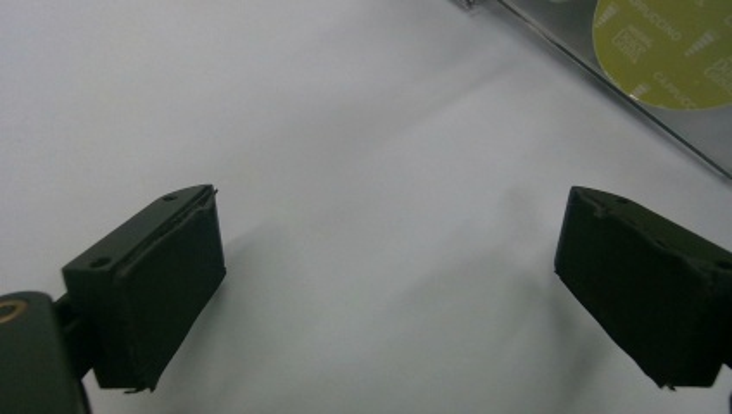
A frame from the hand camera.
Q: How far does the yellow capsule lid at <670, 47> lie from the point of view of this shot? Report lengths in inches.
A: 4.4 inches
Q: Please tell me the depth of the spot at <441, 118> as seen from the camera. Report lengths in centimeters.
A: 13.1 centimeters
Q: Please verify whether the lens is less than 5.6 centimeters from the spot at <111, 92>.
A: No
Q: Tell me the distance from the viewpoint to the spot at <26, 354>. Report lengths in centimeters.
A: 4.8 centimeters
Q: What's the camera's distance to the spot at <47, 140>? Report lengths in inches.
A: 4.7 inches
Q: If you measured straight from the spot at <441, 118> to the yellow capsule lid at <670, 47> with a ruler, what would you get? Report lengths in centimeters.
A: 7.0 centimeters
